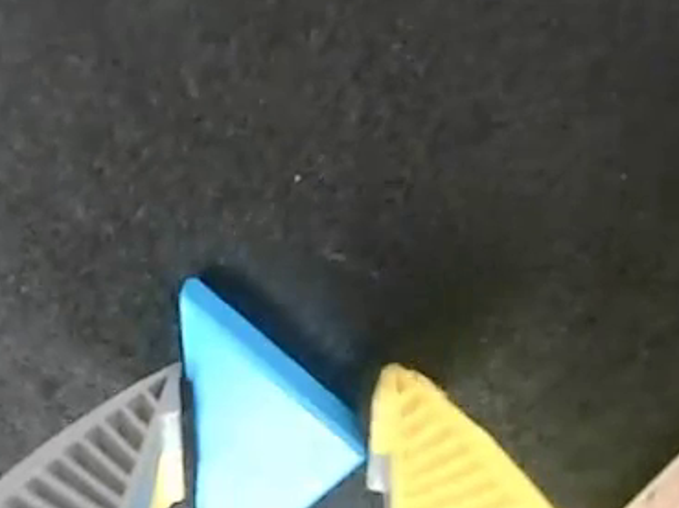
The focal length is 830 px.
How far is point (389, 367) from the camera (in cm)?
10.9
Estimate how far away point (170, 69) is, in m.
0.09
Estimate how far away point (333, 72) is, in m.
0.09
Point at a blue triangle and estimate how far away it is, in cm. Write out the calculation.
Position in the image: (254, 442)
Edge pixels: (198, 433), (352, 421)
Apparent size = √((352 − 198)² + (433 − 421)²) = 154 px
Physical size ≈ 2.0 cm
Distance from the camera = focal length × physical size ÷ apparent size = 830 × 2.0 ÷ 154 = 10.8 cm
